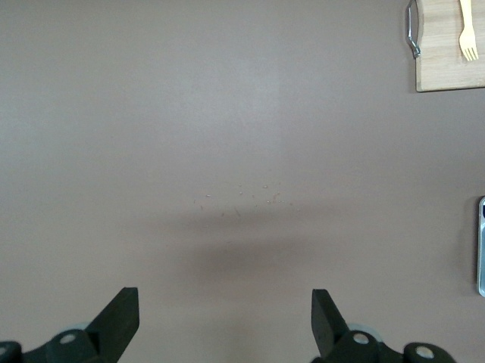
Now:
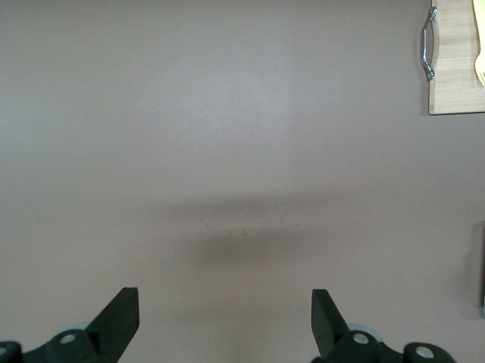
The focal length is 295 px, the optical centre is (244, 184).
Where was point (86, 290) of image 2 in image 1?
[83, 275]
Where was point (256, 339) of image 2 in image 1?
[253, 322]
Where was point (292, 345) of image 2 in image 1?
[289, 327]
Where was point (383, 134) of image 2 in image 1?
[372, 112]
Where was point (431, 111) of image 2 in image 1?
[418, 88]
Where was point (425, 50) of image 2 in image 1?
[410, 28]
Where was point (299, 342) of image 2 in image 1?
[296, 324]
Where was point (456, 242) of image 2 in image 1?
[449, 218]
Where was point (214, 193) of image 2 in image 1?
[208, 175]
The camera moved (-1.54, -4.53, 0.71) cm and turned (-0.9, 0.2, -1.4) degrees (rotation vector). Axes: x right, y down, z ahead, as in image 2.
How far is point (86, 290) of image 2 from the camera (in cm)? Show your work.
Match in image 1: (83, 275)
Lens distortion: small
Corrected for the turn = (83, 275) rotated by (0.9, -0.2, 1.4) degrees = (80, 266)
Disparity in y = 266 - 290 = -24 px
Pixels from centre = 266 - 184 = 82 px
Depth = (focal length * move down - pixels from centre * move ahead) / disparity = (295 * (-4.53) - 82 * 0.71) / (-24) = (-1336.35 - 58.22) / (-24) = -1394.57 / (-24) = 58.1 cm
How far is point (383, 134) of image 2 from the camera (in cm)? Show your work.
Match in image 1: (372, 112)
Lens distortion: small
Corrected for the turn = (372, 112) rotated by (0.9, -0.2, 1.4) degrees = (373, 110)
Disparity in y = 110 - 134 = -24 px
Pixels from centre = 110 - 184 = -74 px
Depth = (focal length * move down - pixels from centre * move ahead) / disparity = (295 * (-4.53) - (-74) * 0.71) / (-24) = (-1336.35 - (-52.54)) / (-24) = -1283.81 / (-24) = 53.5 cm
